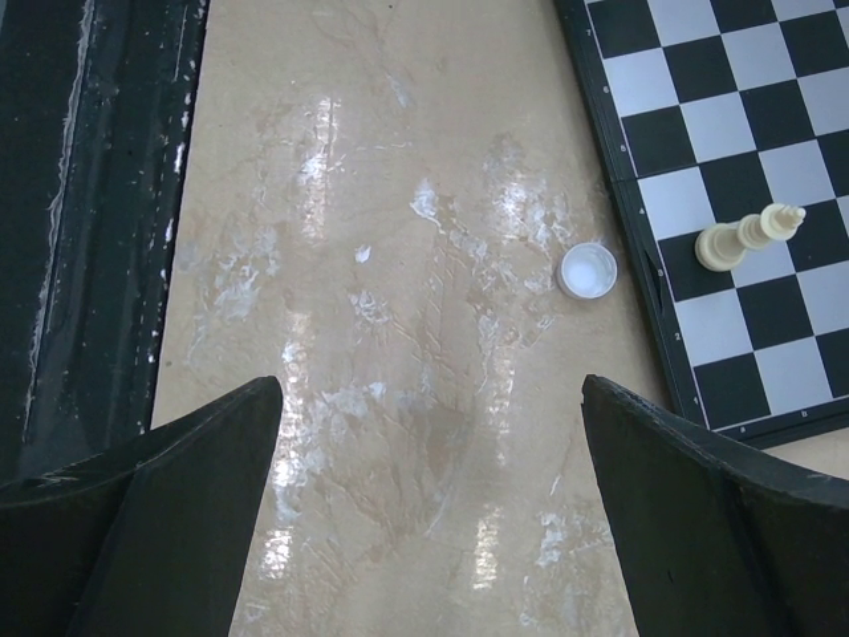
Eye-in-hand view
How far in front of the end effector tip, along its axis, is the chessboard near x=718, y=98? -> 20.4 cm forward.
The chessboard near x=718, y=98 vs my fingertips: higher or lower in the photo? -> The chessboard near x=718, y=98 is higher in the photo.
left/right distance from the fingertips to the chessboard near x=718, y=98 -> Should be 16.1 cm right.
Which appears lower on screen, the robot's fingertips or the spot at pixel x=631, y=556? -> The spot at pixel x=631, y=556 is lower in the shot.
